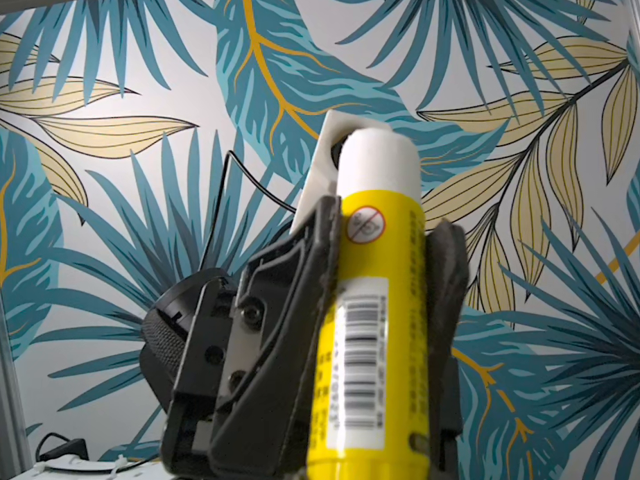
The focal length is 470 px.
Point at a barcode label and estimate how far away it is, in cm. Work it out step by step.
Pixel: (358, 361)
Endpoints: (331, 363), (386, 365)
Apparent span = √((386 − 331)² + (365 − 363)²) = 55 px
True span ≈ 1.1 cm
Distance = focal length × true span / apparent span = 470 × 1.1 / 55 = 9.4 cm
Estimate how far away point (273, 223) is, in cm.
65.9
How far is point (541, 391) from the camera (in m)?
0.694
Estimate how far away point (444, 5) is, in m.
0.693
